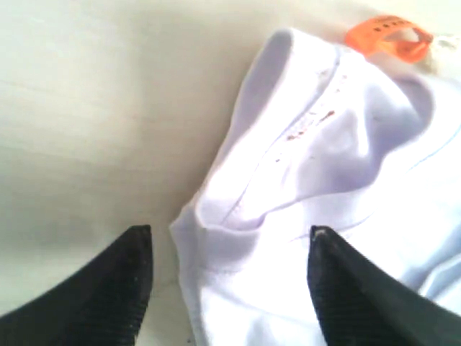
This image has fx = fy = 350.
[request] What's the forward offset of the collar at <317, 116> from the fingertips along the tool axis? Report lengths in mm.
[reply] The forward offset of the collar at <317, 116> from the gripper's fingertips along the gripper's axis is 33 millimeters.
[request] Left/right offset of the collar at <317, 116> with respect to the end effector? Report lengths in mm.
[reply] The side offset from the fingertips to the collar at <317, 116> works out to 32 millimeters right.
